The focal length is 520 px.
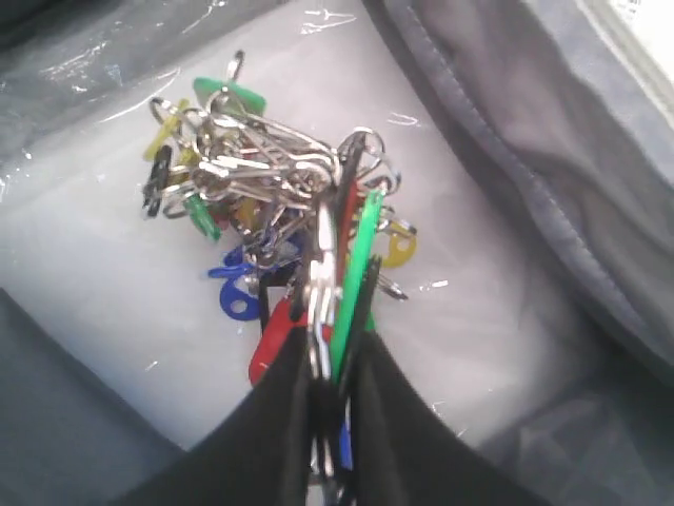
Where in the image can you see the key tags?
[264,201]

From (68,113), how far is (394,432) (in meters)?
0.202

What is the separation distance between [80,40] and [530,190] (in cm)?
19.0

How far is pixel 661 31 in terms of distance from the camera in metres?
0.324

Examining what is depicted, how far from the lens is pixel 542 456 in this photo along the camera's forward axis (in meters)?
0.211

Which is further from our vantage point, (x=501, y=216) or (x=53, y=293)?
(x=501, y=216)

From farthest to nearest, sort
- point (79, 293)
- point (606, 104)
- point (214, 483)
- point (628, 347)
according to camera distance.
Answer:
point (79, 293), point (628, 347), point (606, 104), point (214, 483)

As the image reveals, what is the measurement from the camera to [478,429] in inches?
9.01

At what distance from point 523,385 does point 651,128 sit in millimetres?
139

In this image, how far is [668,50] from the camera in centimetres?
32.4

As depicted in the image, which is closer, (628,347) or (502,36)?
(502,36)

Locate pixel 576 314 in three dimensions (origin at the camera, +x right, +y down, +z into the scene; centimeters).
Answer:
(10.8, 3.8, 23.6)

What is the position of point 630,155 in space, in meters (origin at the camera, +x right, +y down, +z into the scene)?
(0.073, -0.019, 0.131)

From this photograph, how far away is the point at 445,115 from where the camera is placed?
0.198 metres

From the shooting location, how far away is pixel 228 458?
2.64 inches

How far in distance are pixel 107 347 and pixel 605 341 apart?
0.217 m

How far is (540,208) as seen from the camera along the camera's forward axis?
168 mm

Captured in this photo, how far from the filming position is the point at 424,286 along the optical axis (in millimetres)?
234
